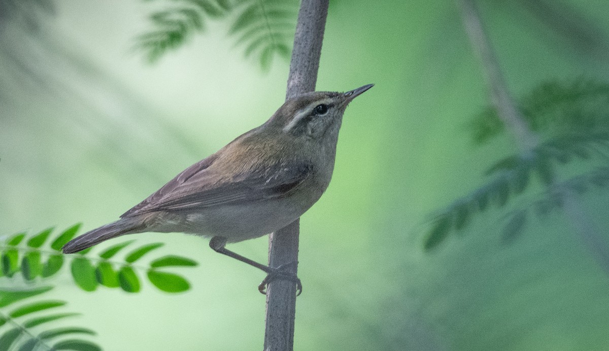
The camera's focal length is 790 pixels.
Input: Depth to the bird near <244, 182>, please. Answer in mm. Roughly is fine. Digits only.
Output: 296
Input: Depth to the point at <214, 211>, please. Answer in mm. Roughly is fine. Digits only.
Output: 296
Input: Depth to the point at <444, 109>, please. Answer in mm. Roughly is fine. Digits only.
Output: 322
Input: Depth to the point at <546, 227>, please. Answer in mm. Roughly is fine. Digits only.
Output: 183
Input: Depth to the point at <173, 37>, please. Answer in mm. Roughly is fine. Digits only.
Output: 314
